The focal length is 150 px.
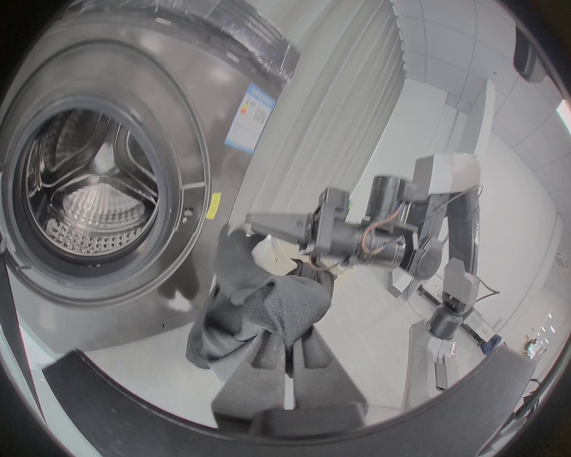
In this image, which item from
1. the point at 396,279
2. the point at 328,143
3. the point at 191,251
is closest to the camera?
the point at 191,251

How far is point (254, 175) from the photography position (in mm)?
868

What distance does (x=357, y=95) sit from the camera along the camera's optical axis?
3.200ft

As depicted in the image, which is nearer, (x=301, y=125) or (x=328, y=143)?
(x=301, y=125)

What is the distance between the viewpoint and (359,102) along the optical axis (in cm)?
105.3

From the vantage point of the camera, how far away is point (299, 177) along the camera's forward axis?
1.156 m

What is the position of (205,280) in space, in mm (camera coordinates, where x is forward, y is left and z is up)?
(394, 224, -146)

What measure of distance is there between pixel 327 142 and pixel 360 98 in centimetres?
56.3

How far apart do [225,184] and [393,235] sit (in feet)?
0.956

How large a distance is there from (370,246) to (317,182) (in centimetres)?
129.7

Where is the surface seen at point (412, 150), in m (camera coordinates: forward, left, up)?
(1.681, -1.827, 1.129)

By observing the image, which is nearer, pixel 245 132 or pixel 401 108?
pixel 245 132

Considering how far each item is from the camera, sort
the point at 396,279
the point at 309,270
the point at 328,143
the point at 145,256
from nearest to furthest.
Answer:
the point at 145,256, the point at 309,270, the point at 328,143, the point at 396,279

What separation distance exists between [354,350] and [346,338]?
0.256 ft

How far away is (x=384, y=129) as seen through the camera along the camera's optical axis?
183.2 cm

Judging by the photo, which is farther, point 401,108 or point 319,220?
point 401,108

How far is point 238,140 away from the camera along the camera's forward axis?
244 millimetres

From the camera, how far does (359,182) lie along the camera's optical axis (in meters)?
2.206

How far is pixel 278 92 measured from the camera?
8.98 inches

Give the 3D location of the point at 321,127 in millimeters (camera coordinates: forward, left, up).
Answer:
(963, -256, 722)

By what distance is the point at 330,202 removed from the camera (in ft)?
0.504

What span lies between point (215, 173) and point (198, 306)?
42.9 cm

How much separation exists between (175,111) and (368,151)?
229.1cm
